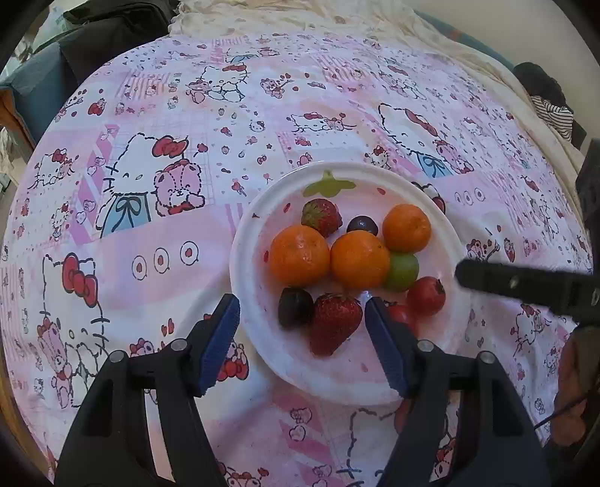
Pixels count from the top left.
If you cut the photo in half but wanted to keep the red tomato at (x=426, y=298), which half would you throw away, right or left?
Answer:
left
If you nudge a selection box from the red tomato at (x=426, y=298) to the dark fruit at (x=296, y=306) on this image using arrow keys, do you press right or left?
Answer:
left
